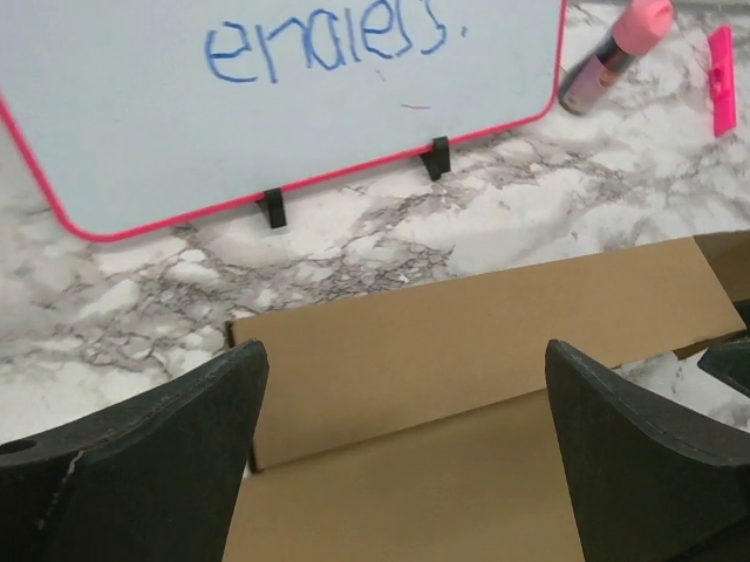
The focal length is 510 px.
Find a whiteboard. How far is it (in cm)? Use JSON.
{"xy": [184, 104], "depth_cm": 32.3}
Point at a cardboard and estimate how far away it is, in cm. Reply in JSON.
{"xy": [436, 351], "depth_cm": 22.2}
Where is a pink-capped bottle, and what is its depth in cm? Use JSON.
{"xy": [642, 26], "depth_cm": 43.4}
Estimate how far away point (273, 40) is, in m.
0.331
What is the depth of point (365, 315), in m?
0.220
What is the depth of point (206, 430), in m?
0.106
